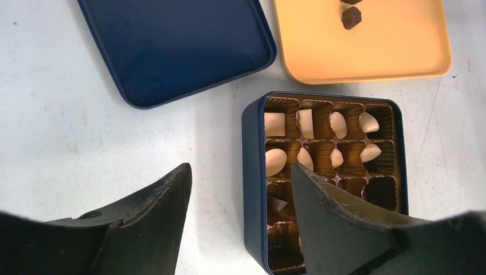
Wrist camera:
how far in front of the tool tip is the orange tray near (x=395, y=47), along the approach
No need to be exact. Approximately 27 cm
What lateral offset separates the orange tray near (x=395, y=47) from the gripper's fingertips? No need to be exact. Right by 24 cm
